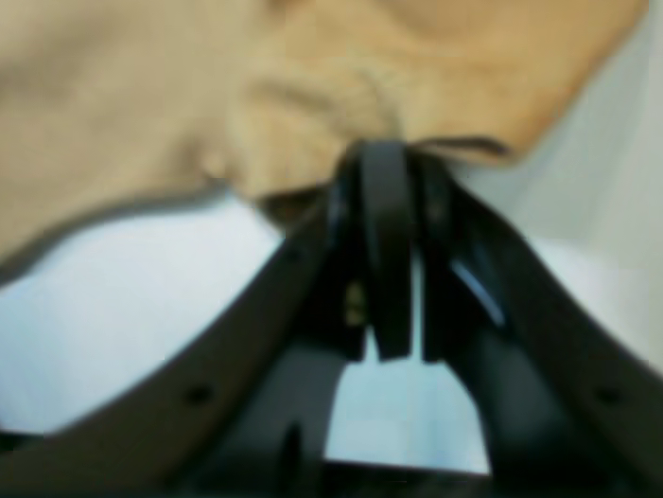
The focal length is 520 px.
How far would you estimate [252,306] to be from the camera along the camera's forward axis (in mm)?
77

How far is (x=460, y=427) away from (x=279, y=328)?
0.359ft

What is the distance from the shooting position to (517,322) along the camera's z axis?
67mm

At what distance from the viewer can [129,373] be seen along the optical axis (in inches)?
11.29

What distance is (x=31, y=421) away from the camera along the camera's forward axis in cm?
37.7

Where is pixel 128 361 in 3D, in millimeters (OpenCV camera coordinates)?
(-101, 56, 286)

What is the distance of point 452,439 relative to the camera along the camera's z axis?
0.535 feet

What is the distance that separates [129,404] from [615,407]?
5.4 centimetres

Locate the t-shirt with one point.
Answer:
(182,16)

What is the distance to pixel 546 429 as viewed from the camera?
60 millimetres

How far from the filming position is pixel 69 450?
57 mm

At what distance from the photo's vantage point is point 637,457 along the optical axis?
4.8cm

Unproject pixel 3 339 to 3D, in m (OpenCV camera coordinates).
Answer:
(-0.214, 0.059, 0.382)
